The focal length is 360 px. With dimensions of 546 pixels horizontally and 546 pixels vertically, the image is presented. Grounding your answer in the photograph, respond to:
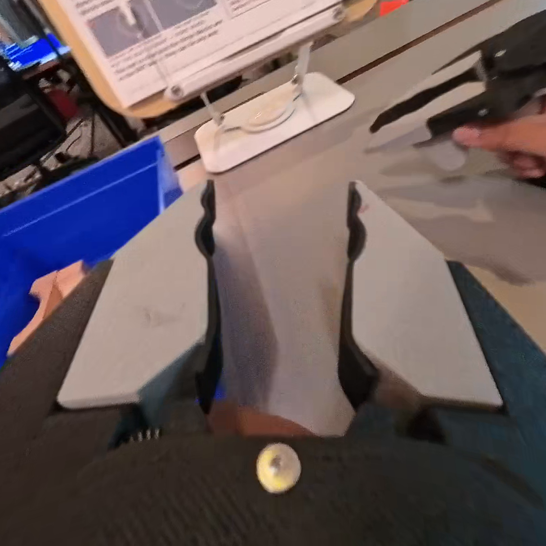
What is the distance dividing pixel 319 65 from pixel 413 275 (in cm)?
59.0

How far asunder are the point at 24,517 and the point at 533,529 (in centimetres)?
6.3

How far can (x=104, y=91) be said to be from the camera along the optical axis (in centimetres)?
35.8

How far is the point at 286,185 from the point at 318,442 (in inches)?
14.35

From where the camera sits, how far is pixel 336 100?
46.7cm

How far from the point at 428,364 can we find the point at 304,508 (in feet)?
0.112

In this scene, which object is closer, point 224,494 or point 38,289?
point 224,494

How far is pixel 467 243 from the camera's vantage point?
27.5 cm

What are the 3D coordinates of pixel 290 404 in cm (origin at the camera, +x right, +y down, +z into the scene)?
(1.2, 8.3, 25.8)

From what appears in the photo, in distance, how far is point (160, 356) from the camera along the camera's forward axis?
0.073 meters

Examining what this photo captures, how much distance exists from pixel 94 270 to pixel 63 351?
23 mm

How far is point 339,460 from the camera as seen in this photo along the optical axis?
5.5 cm

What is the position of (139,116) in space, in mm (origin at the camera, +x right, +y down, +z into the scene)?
(-147, -175, 379)

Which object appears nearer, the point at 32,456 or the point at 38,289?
the point at 32,456

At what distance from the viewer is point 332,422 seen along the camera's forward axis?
24.2 cm

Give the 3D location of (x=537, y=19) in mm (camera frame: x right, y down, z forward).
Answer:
(179, -171, 214)

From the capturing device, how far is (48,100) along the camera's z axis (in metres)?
1.951

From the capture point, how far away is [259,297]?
32.0cm

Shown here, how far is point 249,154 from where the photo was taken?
1.511ft

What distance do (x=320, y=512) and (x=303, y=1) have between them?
42.9cm
